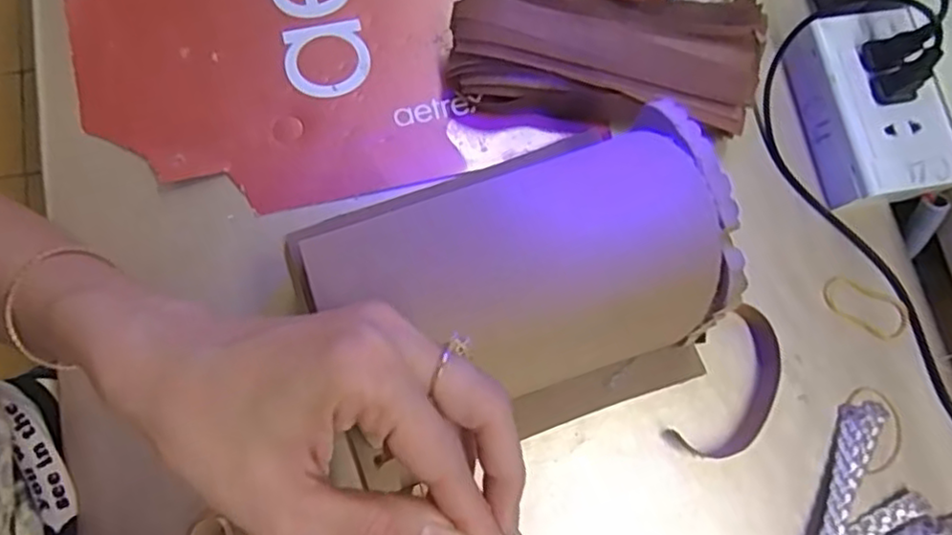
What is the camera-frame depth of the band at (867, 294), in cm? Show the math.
Edge pixels: (825, 282), (904, 329)
Real size across the line of sight ~ 5.8 cm
Apparent size = sqrt((904 - 825)**2 + (329 - 282)**2) = 92 px
Focal length ~ 660 px
Distance from the camera = focal length * real size / apparent size = 660 * 5.8 / 92 = 41.6 cm
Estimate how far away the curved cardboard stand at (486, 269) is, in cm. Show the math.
Edge pixels: (300, 303), (715, 157)
Real size across the line of sight ~ 22.9 cm
Apparent size = sqrt((715 - 300)**2 + (303 - 157)**2) = 440 px
Distance from the camera = focal length * real size / apparent size = 660 * 22.9 / 440 = 34.3 cm
